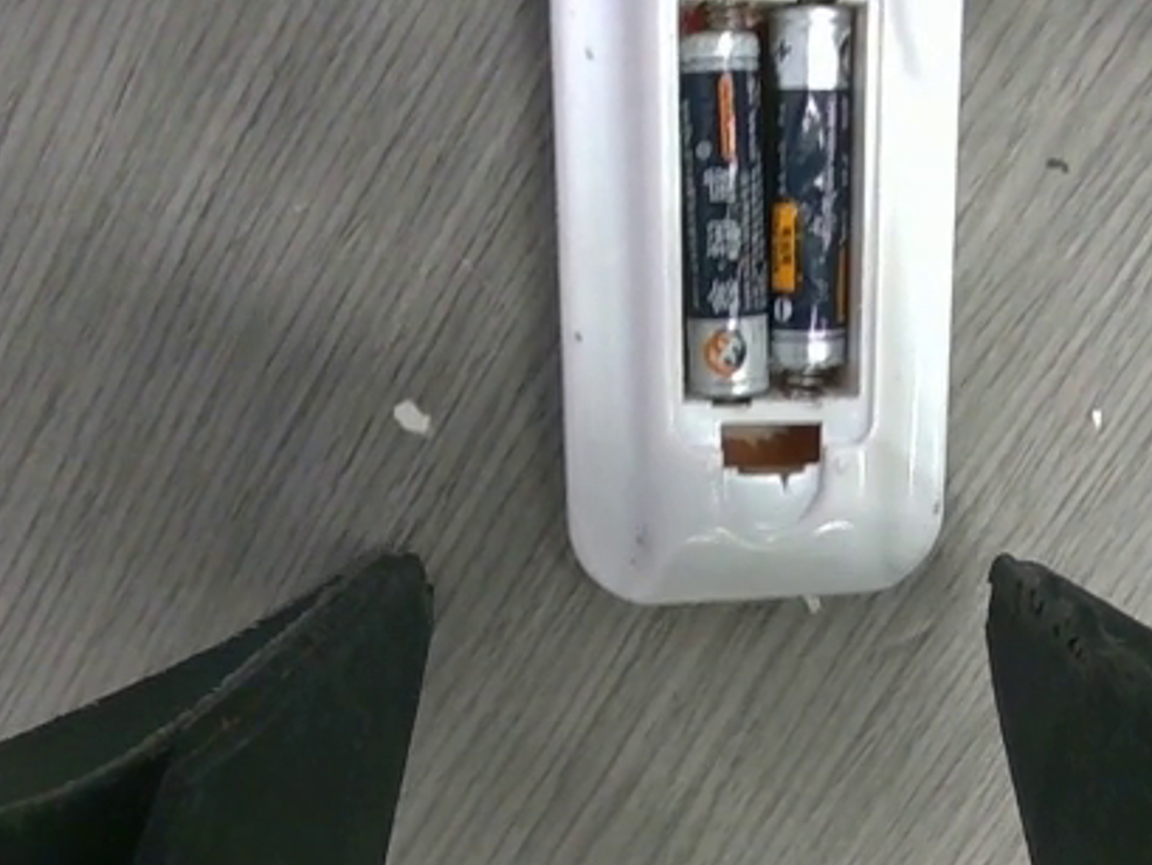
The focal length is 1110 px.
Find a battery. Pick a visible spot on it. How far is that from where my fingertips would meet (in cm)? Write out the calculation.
Where the fingertips would meet: at (707, 581), depth ≈ 14.9 cm
Battery: at (719, 46), depth ≈ 12.5 cm
Ahead = object depth - fingertip depth = 12.5 - 14.9 = -2.4 cm
Right of the fingertips ≈ 0.2 cm
Down from the fingertips ≈ -6.4 cm
Distance = sqrt(ahead^2 + right^2 + down^2) = sqrt((-2.4)^2 + 0.2^2 + (-6.4)^2) = 6.8 cm
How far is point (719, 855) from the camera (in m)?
0.17
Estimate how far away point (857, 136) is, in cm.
13.1
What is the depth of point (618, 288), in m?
0.13
